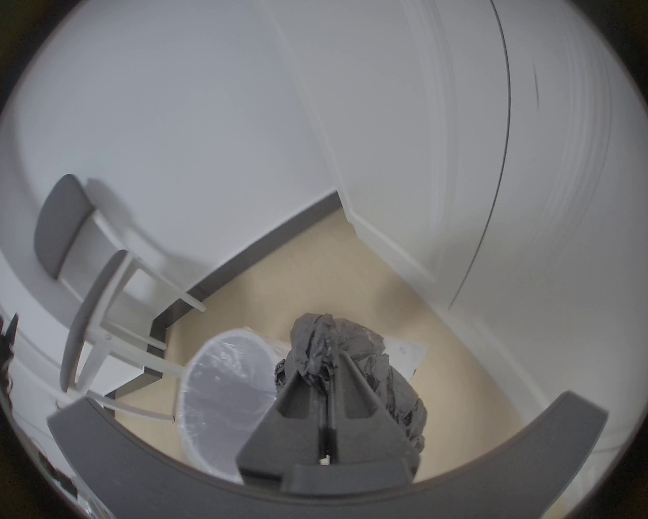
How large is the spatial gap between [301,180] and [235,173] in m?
0.242

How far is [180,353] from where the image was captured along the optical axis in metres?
0.572

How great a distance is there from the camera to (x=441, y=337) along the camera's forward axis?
342 mm

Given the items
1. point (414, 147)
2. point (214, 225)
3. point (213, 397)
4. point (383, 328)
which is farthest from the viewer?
point (214, 225)

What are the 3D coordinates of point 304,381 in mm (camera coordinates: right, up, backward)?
(-9, -54, -68)

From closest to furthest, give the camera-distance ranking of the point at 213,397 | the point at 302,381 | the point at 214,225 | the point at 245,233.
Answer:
the point at 302,381 → the point at 213,397 → the point at 214,225 → the point at 245,233

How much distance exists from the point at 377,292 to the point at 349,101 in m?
0.441

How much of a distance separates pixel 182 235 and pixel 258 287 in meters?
0.357

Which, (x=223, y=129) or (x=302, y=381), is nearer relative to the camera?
(x=302, y=381)

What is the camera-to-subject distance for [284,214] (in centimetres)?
68.4

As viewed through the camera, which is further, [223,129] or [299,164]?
[299,164]

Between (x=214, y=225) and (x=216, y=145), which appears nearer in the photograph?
(x=216, y=145)

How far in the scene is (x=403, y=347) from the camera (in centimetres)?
36.4

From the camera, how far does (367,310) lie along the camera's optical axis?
0.456 m

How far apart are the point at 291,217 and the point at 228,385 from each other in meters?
0.607

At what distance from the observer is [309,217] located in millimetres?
737

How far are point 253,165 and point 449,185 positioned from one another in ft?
1.899

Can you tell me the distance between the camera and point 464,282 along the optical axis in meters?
0.210

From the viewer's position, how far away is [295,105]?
0.460 m

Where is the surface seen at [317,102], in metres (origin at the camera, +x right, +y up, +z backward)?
(-0.012, 0.297, -0.261)

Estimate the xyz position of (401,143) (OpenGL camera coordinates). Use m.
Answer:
(0.094, 0.142, -0.179)

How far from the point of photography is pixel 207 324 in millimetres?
628

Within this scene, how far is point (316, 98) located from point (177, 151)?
1.513ft
